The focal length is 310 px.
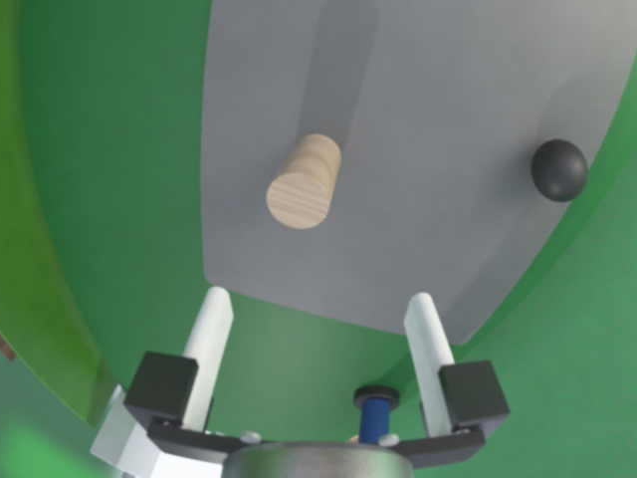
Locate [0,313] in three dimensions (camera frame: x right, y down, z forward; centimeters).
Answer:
(-62.0, 14.6, 36.8)

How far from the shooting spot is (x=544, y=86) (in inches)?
7.89

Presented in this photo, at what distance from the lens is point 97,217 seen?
0.386m

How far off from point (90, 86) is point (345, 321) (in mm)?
446

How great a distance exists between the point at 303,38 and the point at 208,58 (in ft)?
0.291

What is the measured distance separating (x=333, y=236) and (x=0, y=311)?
2.141 feet

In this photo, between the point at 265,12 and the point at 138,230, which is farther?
the point at 138,230

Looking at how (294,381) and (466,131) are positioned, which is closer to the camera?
(466,131)

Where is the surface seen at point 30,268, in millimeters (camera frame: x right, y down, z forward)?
(-596, 61, 448)

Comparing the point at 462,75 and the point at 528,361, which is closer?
the point at 462,75

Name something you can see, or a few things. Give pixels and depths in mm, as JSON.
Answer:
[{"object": "cylinder", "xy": [306, 182], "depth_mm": 204}, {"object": "ball", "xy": [559, 170], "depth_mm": 196}]

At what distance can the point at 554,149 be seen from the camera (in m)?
0.200

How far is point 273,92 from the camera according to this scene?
0.252 meters

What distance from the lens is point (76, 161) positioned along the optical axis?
330 millimetres

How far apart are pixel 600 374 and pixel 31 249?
1.047 metres

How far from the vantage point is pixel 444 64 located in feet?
0.699

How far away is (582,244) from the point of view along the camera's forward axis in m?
0.442

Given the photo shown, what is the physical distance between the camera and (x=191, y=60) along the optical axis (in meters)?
0.242
